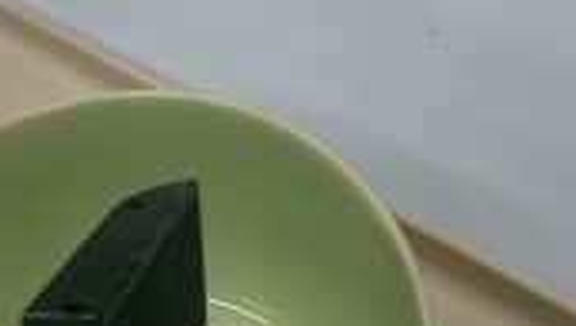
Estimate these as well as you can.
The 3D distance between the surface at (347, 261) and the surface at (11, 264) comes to seventy-four millimetres.
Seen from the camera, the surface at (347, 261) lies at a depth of one hundred forty-five millimetres.
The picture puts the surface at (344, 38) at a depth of two hundred forty-two millimetres.
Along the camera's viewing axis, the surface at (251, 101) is two hundred thirty-two millimetres out.
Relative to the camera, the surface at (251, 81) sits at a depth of two hundred thirty-seven millimetres.
